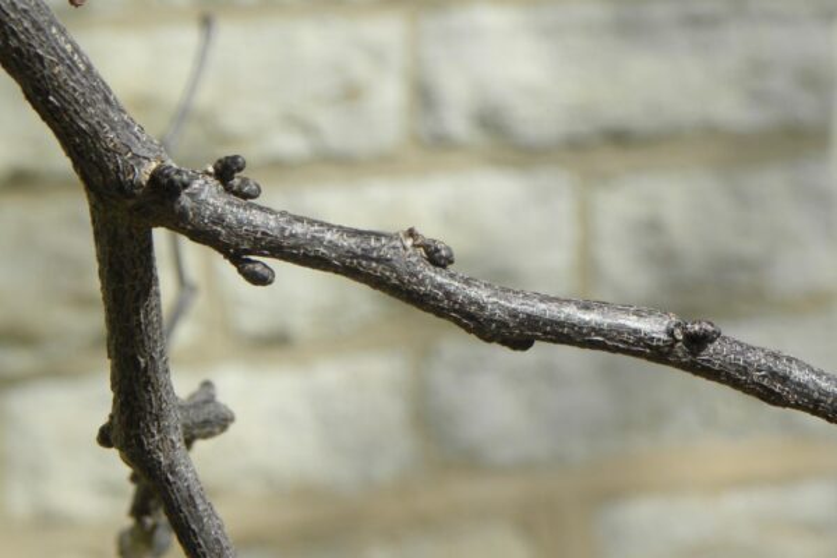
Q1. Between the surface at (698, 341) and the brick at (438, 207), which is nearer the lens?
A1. the surface at (698, 341)

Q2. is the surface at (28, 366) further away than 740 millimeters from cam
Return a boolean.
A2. true

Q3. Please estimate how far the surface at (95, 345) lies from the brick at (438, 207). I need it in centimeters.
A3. 20.6 centimeters

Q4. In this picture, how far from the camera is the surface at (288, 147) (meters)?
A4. 1.077 meters

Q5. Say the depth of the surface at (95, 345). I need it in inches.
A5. 42.2 inches

